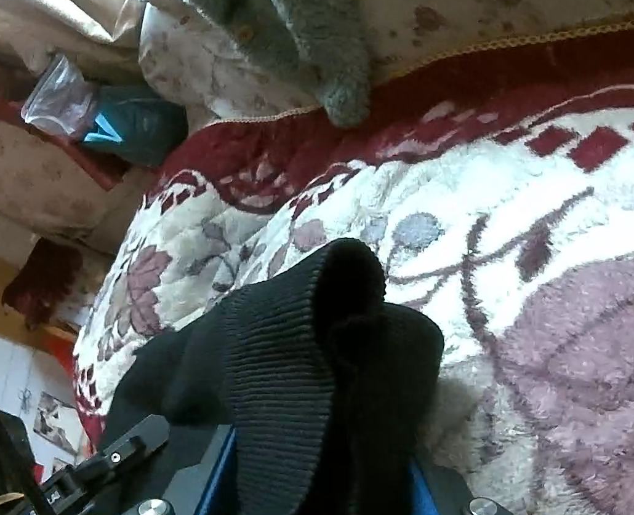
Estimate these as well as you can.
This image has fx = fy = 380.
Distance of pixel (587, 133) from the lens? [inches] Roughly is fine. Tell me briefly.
The camera is separated from pixel (587, 133) by 5 in.
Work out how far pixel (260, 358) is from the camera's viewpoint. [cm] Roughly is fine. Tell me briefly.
From the lens, pixel (260, 358) is about 10 cm away.
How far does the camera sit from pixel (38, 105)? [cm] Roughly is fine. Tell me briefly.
The distance between the lens and pixel (38, 105) is 66 cm.
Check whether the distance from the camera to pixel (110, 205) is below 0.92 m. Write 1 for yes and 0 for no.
0
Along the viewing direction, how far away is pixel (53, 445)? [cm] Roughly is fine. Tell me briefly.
In camera coordinates, pixel (53, 445) has a depth of 142 cm.
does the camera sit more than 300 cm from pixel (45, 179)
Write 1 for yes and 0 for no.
0
